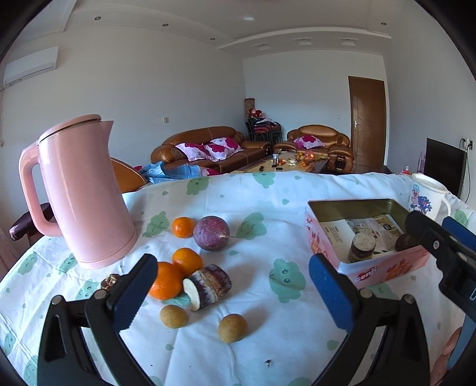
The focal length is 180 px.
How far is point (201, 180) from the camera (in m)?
0.368
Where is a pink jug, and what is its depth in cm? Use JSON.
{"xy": [95, 223], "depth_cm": 21.5}
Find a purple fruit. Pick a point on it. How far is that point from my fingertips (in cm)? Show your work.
Where the fingertips would meet: pixel (232, 250), depth ≈ 13.1 cm
Purple fruit: pixel (210, 231), depth ≈ 24.3 cm
Forward = object depth - fingertip depth = 24.3 - 13.1 = 11.2 cm
Right of the fingertips ≈ -3.0 cm
Down from the fingertips ≈ 0.3 cm
Straight-line distance = √(forward² + right² + down²) = √(11.2² + (-3.0)² + 0.3²) = 11.6 cm
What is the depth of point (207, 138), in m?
2.962
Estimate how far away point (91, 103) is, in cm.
150.6
